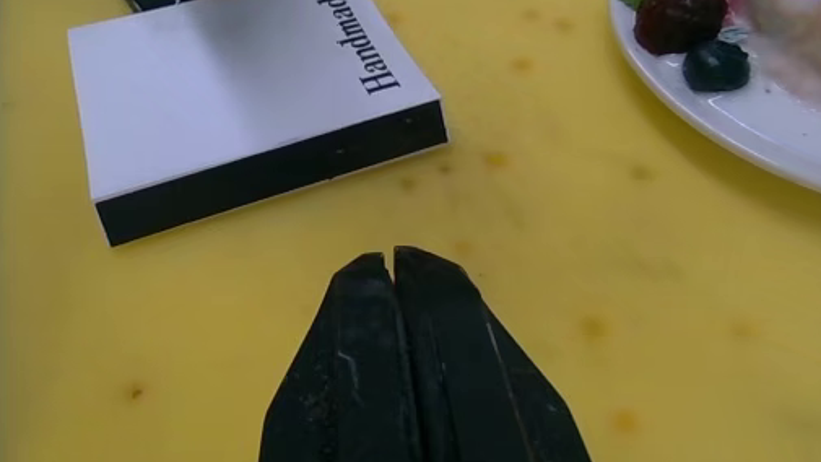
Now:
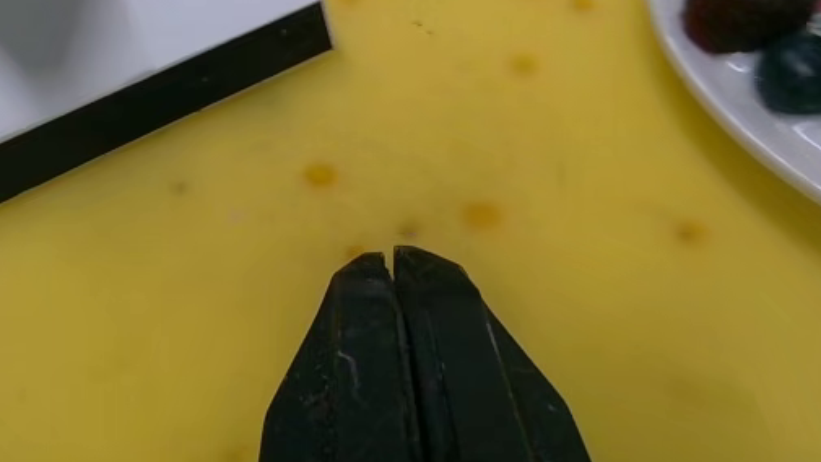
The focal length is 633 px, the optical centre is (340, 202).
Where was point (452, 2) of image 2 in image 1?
[471, 21]
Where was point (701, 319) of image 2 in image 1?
[648, 227]
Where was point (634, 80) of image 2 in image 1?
[603, 76]
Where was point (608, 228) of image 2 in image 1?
[584, 170]
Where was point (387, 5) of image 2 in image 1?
[423, 21]
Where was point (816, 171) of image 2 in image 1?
[723, 127]
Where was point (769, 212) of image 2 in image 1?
[696, 162]
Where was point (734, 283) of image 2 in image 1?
[671, 205]
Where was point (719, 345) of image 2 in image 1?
[660, 243]
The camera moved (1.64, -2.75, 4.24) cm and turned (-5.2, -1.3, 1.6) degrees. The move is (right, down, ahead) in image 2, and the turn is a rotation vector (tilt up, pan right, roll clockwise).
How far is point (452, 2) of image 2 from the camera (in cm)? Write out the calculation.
Match in image 1: (471, 21)
Lens distortion: small
Without the rotation = (471, 21) rotated by (5.2, 1.3, -1.6) degrees = (484, -48)
Shift in y = -48 − 2 = -50 px
Pixels from centre = -48 − 202 = -250 px
Depth = (focal length × move down − pixels from centre × move ahead) / shift = (633 × (-2.75) − (-250) × 4.24) / (-50) = (-1740.75 − (-1060)) / (-50) = -680.75 / (-50) = 13.6 cm
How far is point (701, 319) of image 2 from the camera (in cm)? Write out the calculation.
Match in image 1: (648, 227)
Lens distortion: small
Without the rotation = (648, 227) rotated by (5.2, 1.3, -1.6) degrees = (666, 161)
Shift in y = 161 − 319 = -158 px
Pixels from centre = 161 − 202 = -41 px
Depth = (focal length × move down − pixels from centre × move ahead) / shift = (633 × (-2.75) − (-41) × 4.24) / (-158) = (-1740.75 − (-173.84)) / (-158) = -1566.91 / (-158) = 9.9 cm
